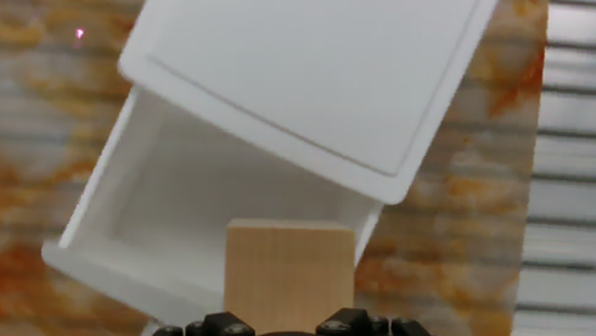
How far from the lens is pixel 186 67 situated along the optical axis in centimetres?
30.7

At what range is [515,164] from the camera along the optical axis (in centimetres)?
53.4

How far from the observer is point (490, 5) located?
0.33 meters

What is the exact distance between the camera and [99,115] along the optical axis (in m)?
0.49

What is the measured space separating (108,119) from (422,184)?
0.30 metres

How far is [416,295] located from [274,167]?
0.678 ft

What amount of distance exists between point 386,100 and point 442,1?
66mm

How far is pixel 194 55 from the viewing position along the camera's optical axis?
1.008 ft

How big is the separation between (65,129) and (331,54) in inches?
11.44

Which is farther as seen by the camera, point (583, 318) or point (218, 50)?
point (583, 318)

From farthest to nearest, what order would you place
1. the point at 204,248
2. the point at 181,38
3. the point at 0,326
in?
the point at 0,326, the point at 204,248, the point at 181,38

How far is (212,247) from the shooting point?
419mm

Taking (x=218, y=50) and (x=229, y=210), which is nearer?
(x=218, y=50)

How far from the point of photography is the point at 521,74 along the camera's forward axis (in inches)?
21.01

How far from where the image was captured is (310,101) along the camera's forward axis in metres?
0.31

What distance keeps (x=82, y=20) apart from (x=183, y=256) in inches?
9.39

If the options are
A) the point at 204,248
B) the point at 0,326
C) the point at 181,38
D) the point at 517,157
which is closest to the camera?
the point at 181,38

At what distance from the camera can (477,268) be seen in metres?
0.53

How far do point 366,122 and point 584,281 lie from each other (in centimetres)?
35.8

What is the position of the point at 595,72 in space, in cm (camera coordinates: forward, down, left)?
(54.5, -9.3, -29.0)

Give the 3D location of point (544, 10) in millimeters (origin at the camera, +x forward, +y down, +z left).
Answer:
(534, -150, -235)

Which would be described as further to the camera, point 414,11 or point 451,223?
point 451,223

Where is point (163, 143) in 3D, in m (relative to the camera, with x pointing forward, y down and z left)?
(0.419, -0.019, 0.103)
